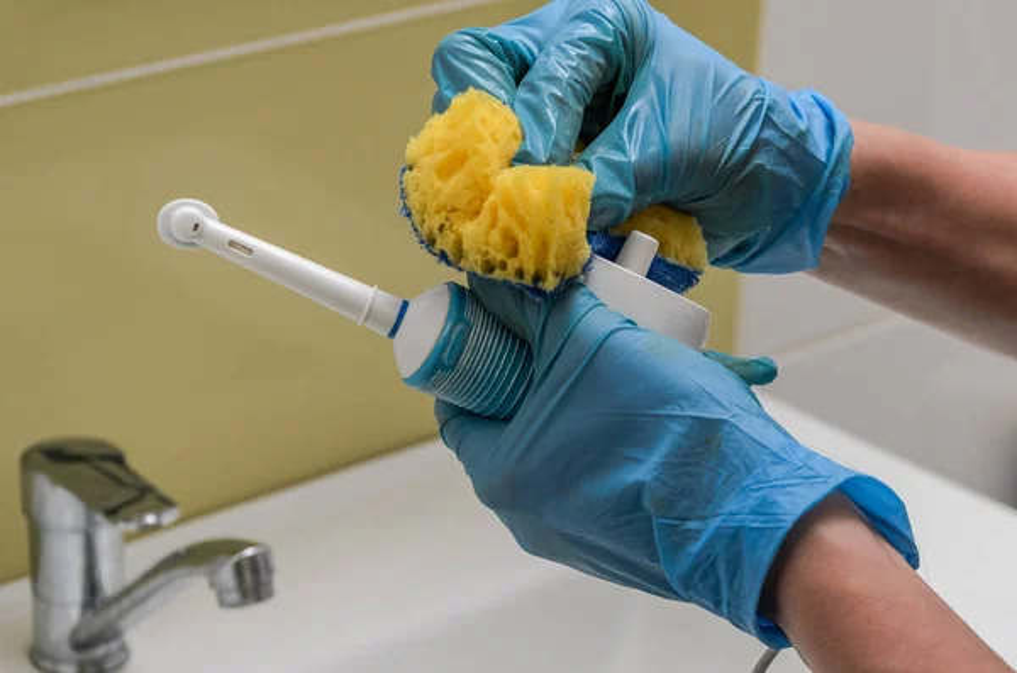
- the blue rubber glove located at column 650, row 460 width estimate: 3.3 inches
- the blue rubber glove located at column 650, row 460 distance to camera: 26.5 inches
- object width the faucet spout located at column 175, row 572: 1.1 inches
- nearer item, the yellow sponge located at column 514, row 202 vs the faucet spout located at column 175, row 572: the yellow sponge
